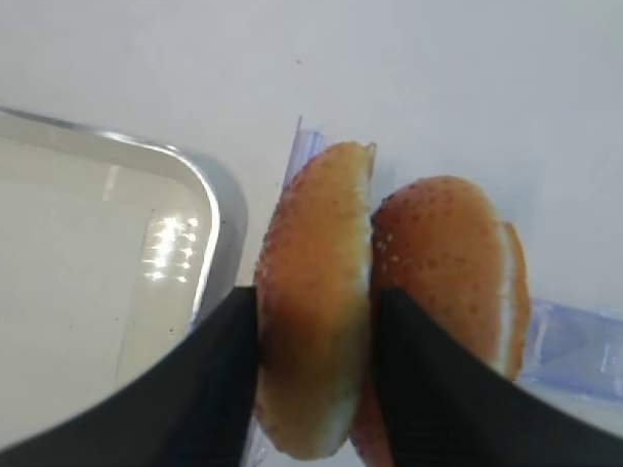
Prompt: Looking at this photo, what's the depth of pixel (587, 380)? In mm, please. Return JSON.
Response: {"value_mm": 211}

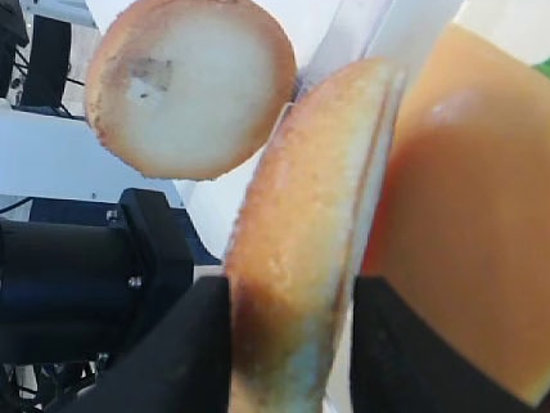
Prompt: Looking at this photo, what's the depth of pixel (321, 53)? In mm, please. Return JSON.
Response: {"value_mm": 299}

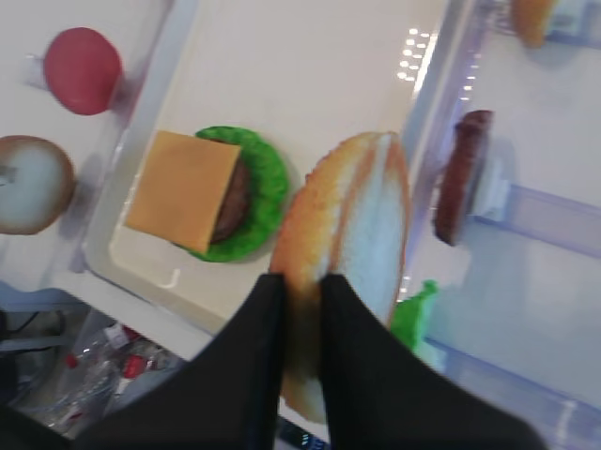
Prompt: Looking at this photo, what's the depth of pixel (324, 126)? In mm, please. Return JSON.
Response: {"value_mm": 391}

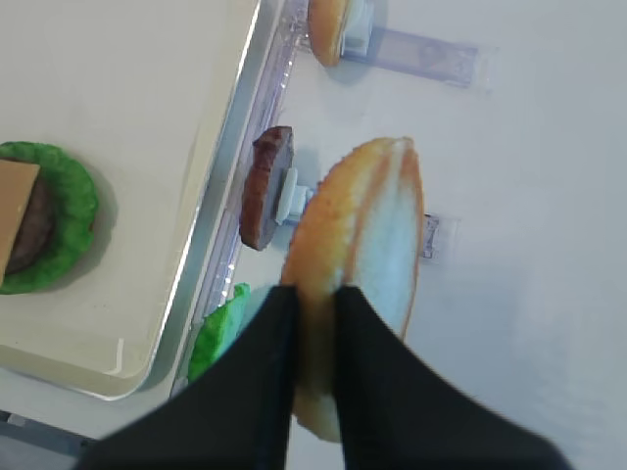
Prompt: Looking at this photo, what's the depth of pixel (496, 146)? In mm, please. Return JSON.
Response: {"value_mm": 385}

